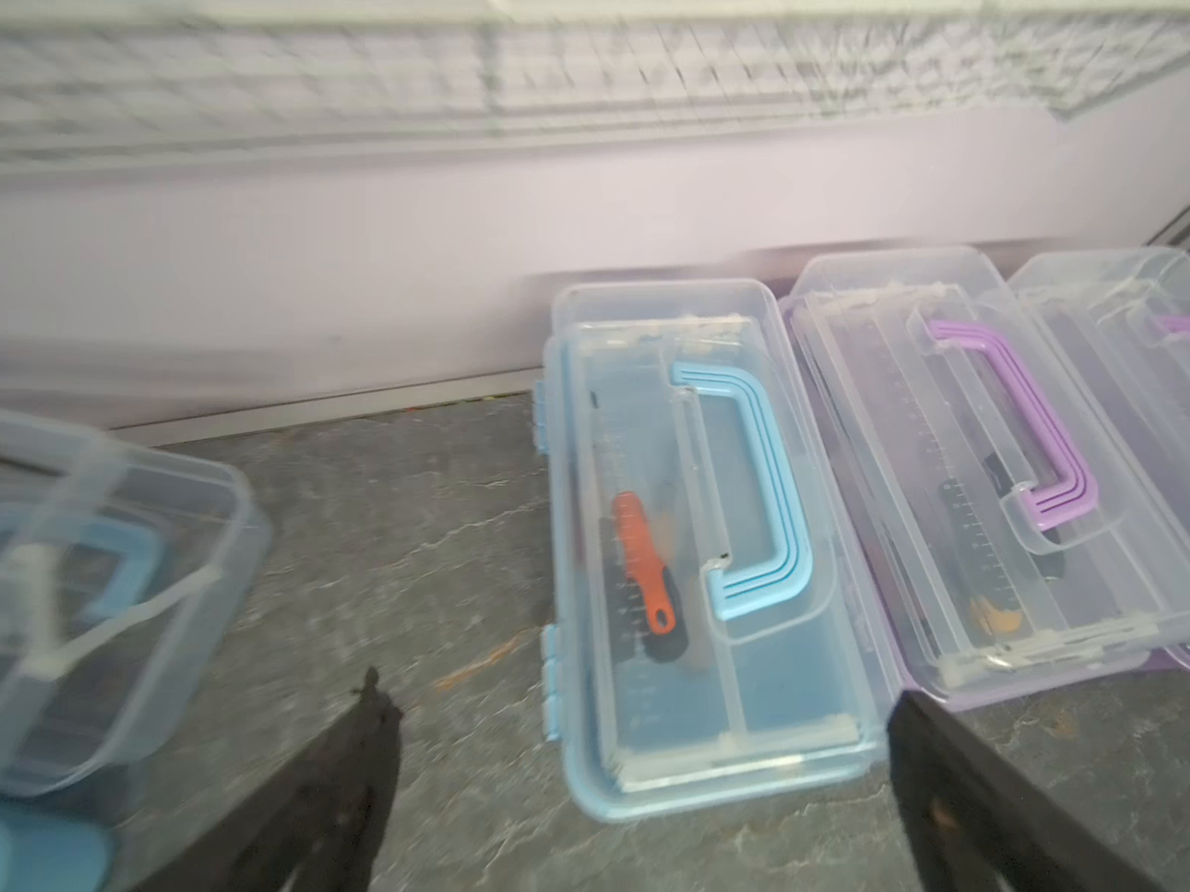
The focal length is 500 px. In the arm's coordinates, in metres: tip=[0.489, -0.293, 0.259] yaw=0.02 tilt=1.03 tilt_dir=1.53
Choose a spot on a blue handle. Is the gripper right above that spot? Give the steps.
Blue handle: at (743, 589)
Going straight down, the gripper lands at: (595, 753)
Gap right in the picture ≈ 0.064 m
Gap up in the picture ≈ 0.059 m
Picture right, in the arm's axes = (cos(yaw), sin(yaw)) = (cos(0.02), sin(0.02)) = (1.000, 0.020)
Picture up, in the arm's axes = (-sin(yaw), cos(yaw)) = (-0.020, 1.000)
Move = gap right × picture right + gap up × picture up = 0.064 × (1.000, 0.020) + 0.059 × (-0.020, 1.000) = (0.063, 0.060) m
Target = tip + move = (0.489, -0.293) + (0.063, 0.060) = (0.552, -0.233) m
Distance to move = √(0.063² + 0.060²) = 0.087 m
Lined up (within 0.02 m)? 0.087 ≥ 0.02, so no
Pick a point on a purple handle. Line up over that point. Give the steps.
Purple handle: at (1055, 503)
Going straight down, the gripper lands at: (595, 753)
Gap right in the picture ≈ 0.240 m
Gap up in the picture ≈ 0.105 m
Picture right, in the arm's axes = (cos(yaw), sin(yaw)) = (cos(0.02), sin(0.02)) = (1.000, 0.020)
Picture up, in the arm's axes = (-sin(yaw), cos(yaw)) = (-0.020, 1.000)
Move = gap right × picture right + gap up × picture up = 0.240 × (1.000, 0.020) + 0.105 × (-0.020, 1.000) = (0.238, 0.110) m
Target = tip + move = (0.489, -0.293) + (0.238, 0.110) = (0.727, -0.183) m
Distance to move = √(0.238² + 0.110²) = 0.262 m
Lined up before the move (within 0.02 m)? 0.262 ≥ 0.02, so no
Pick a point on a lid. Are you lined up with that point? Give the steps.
Lid: at (1021, 540)
Going straight down, the gripper lands at: (595, 753)
Gap right in the picture ≈ 0.215 m
Gap up in the picture ≈ 0.087 m
Picture right, in the arm's axes = (cos(yaw), sin(yaw)) = (cos(0.02), sin(0.02)) = (1.000, 0.020)
Picture up, in the arm's axes = (-sin(yaw), cos(yaw)) = (-0.020, 1.000)
Move = gap right × picture right + gap up × picture up = 0.215 × (1.000, 0.020) + 0.087 × (-0.020, 1.000) = (0.213, 0.091) m
Target = tip + move = (0.489, -0.293) + (0.213, 0.091) = (0.702, -0.202) m
Distance to move = √(0.213² + 0.091²) = 0.232 m
Lined up (within 0.02 m)? 0.232 ≥ 0.02, so no
